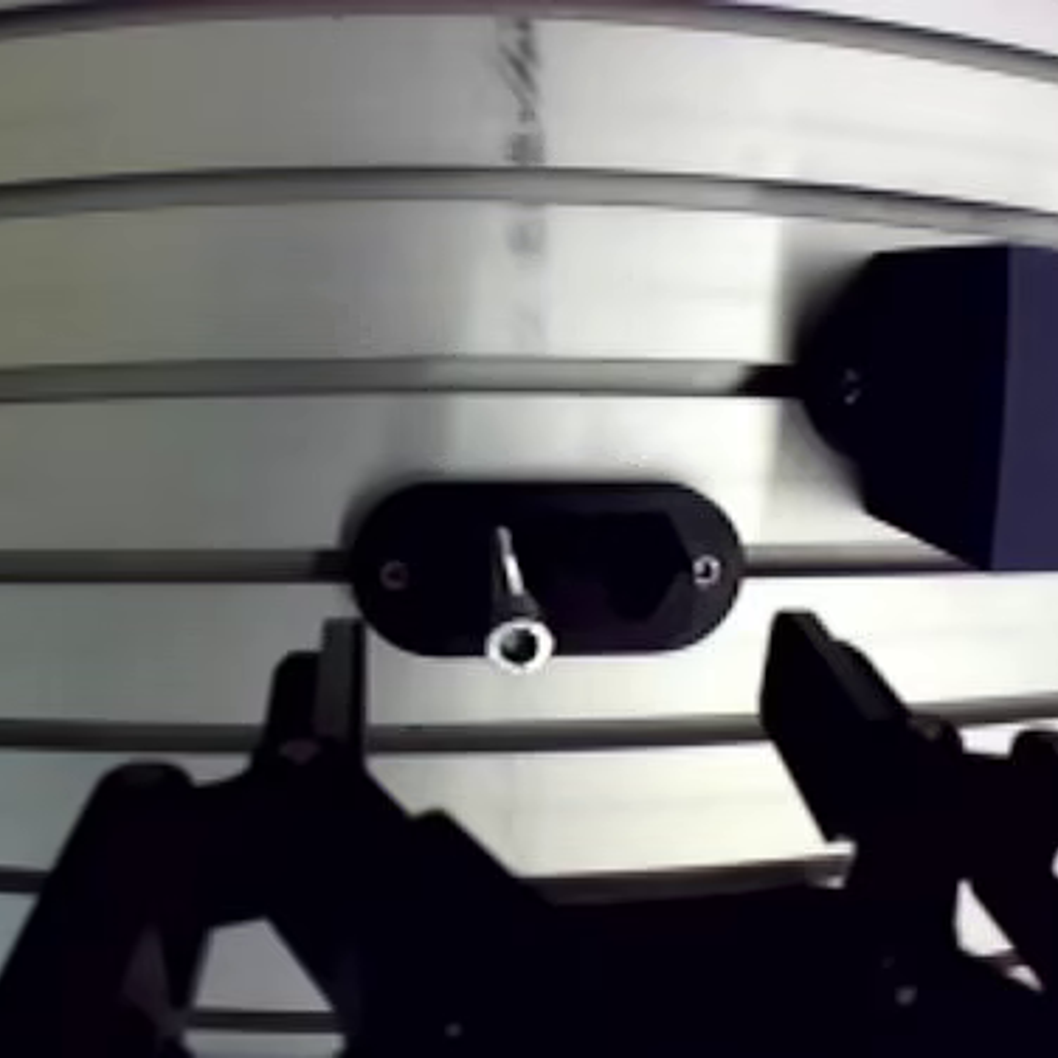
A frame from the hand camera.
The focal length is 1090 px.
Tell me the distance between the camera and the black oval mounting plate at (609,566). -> 10.7 inches
